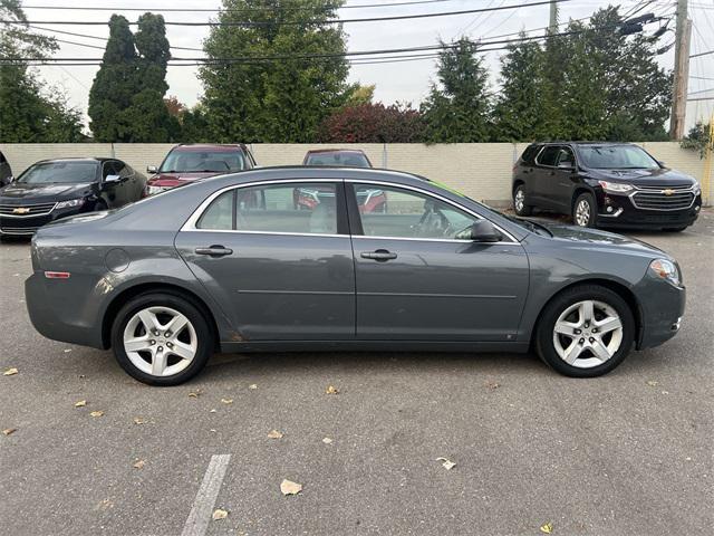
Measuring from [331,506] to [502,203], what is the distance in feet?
51.5

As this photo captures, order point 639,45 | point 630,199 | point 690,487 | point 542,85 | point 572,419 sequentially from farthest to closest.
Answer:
point 639,45
point 542,85
point 630,199
point 572,419
point 690,487

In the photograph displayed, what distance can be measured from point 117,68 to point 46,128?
3.25 meters

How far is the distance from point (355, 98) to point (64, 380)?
93.3ft

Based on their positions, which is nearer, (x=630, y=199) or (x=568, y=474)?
(x=568, y=474)

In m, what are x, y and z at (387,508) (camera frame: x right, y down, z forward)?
(0.14, 1.13, 2.71)

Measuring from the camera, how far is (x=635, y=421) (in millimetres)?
3562

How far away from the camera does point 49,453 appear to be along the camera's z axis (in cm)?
324

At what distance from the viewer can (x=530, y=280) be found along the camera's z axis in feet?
13.2

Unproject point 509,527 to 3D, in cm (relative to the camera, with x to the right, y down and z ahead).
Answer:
(68, 116, 258)

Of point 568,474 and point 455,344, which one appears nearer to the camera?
point 568,474

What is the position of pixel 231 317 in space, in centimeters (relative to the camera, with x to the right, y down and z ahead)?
(-88, 35, 405)

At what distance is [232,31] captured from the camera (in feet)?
105

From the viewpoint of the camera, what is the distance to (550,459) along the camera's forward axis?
3.13 metres

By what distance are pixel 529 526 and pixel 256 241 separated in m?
2.46

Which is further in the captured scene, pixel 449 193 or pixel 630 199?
pixel 630 199

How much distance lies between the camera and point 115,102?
20188 millimetres

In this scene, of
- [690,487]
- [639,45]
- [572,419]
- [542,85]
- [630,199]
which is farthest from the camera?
[639,45]

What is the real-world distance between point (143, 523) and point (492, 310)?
256cm

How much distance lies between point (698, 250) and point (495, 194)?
27.7 ft

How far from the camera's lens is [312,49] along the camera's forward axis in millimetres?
30312

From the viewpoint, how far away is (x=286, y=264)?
3.99 metres

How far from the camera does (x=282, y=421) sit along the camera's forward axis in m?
3.59
